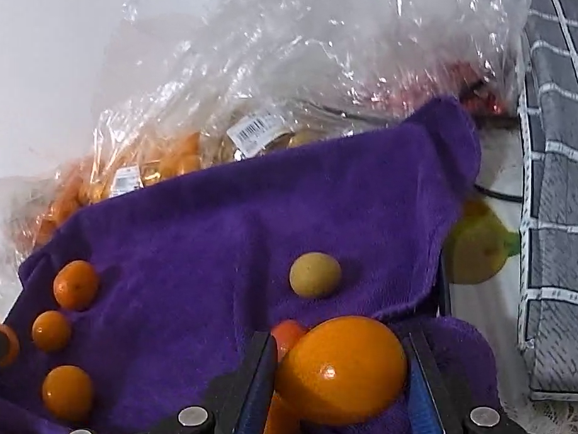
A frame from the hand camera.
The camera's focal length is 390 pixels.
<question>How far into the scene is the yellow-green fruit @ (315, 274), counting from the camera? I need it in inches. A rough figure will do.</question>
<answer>7</answer>
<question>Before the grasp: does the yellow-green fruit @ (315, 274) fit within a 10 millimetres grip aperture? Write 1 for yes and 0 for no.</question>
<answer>0</answer>
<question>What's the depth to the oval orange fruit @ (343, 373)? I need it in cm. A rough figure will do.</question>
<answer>10</answer>
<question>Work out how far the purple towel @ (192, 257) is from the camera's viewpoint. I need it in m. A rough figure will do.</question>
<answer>0.26</answer>
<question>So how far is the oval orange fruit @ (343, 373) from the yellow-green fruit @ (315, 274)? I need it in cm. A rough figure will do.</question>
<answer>9</answer>
